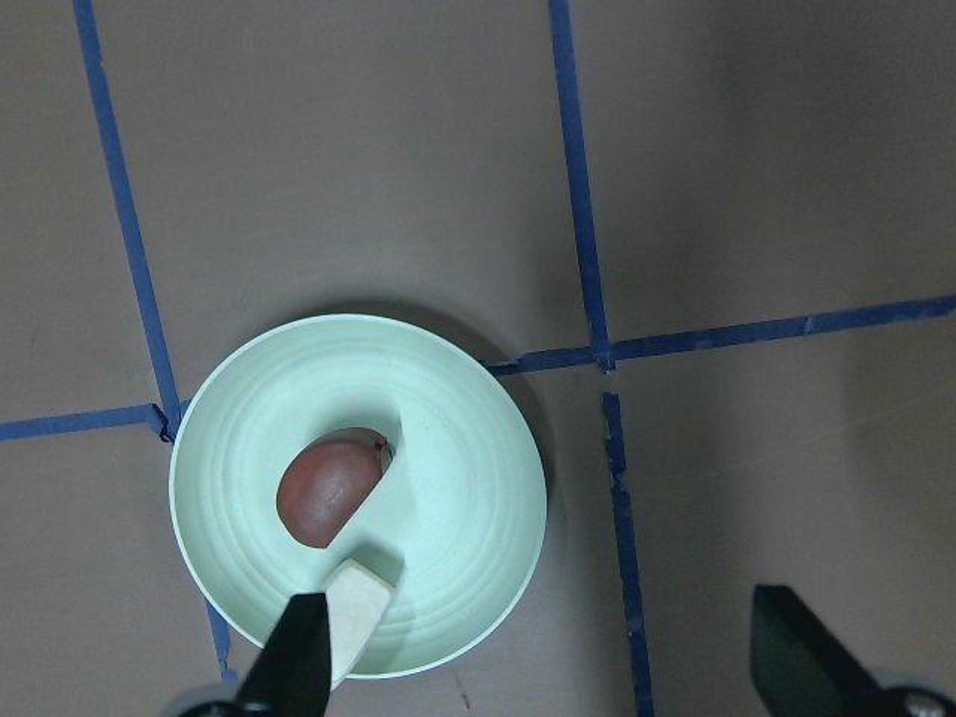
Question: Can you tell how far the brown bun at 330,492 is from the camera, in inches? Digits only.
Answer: 13.9

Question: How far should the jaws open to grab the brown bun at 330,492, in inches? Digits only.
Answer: 1.7

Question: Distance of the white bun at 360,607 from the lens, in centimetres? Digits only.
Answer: 38.6

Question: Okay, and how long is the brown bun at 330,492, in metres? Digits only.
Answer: 0.068

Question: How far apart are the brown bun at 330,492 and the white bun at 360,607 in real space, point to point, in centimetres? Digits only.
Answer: 7.7

